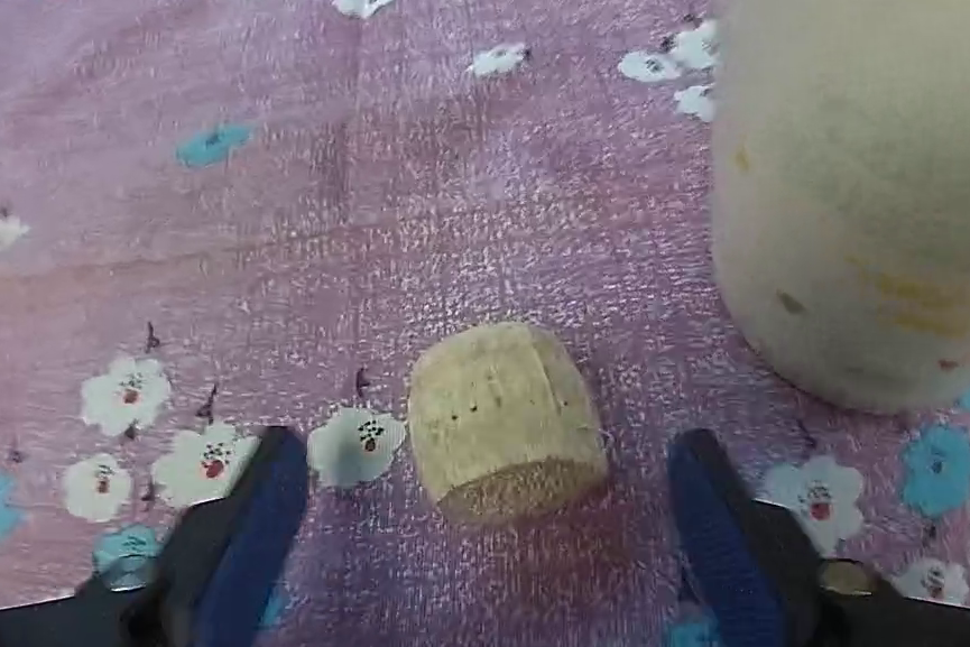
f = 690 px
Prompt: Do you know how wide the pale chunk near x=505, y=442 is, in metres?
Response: 0.032 metres

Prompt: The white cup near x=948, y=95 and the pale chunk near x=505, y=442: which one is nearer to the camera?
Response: the white cup

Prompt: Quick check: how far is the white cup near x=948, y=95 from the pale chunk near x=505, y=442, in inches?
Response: 3.2 inches

